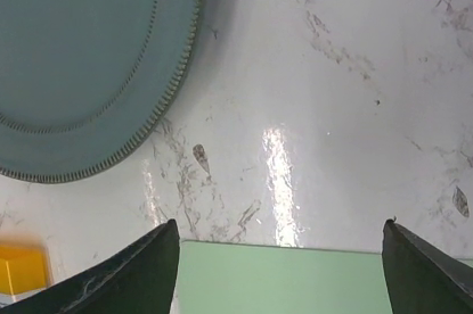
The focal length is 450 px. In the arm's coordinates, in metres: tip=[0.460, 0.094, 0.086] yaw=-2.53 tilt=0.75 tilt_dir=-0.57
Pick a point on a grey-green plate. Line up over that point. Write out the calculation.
Grey-green plate: pixel (63, 1)
Where the gripper would land: (328, 191)
Offset right in the picture ≈ -0.134 m
Offset up in the picture ≈ 0.093 m
Picture right, in the arm's axes = (cos(yaw), sin(yaw)) = (cos(-2.53), sin(-2.53)) = (-0.819, -0.574)
Picture up, in the arm's axes = (-sin(yaw), cos(yaw)) = (0.574, -0.819)
Move = offset right × picture right + offset up × picture up = -0.134 × (-0.819, -0.574) + 0.093 × (0.574, -0.819) = (0.163, 0.001) m
Goal = tip + move = (0.460, 0.094) + (0.163, 0.001) = (0.623, 0.095) m
Distance to move = √(0.163² + 0.001²) = 0.163 m
Lined up before the move (within 0.02 m)? 0.163 ≥ 0.02, so no
